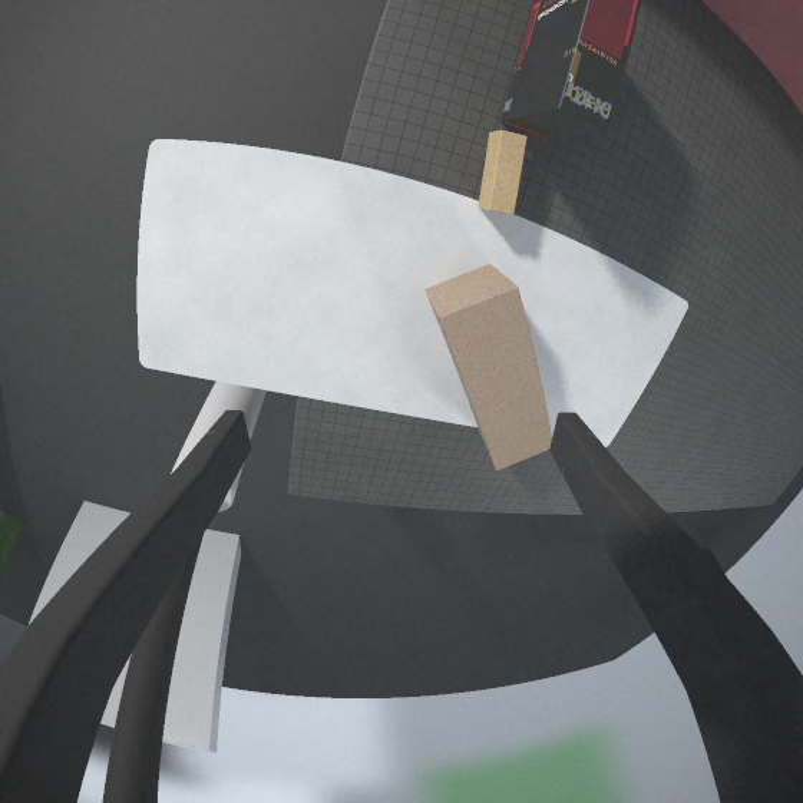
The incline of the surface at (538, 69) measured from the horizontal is 90°.
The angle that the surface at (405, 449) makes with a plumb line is 90°.
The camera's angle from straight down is 35°.
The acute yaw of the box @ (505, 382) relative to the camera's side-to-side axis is 68°.
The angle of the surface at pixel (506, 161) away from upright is 90°.
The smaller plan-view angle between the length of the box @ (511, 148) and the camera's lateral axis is 84°.
